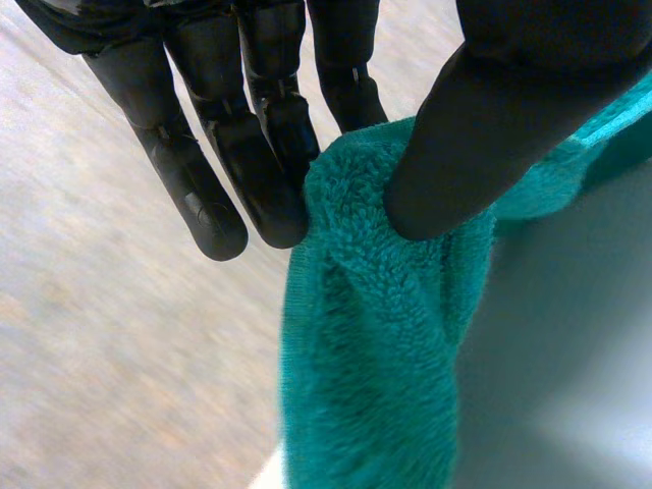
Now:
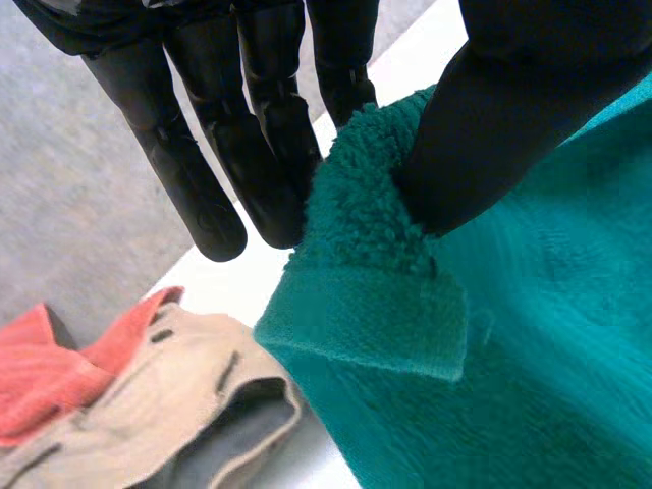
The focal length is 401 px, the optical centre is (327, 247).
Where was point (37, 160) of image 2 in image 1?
[143, 395]
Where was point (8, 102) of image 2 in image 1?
[123, 348]
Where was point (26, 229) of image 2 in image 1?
[131, 465]
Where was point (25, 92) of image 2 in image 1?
[136, 336]
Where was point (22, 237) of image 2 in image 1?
[127, 474]
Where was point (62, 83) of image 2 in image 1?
[165, 322]
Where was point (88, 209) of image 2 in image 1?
[185, 436]
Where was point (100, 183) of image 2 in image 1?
[196, 408]
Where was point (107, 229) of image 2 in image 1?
[203, 454]
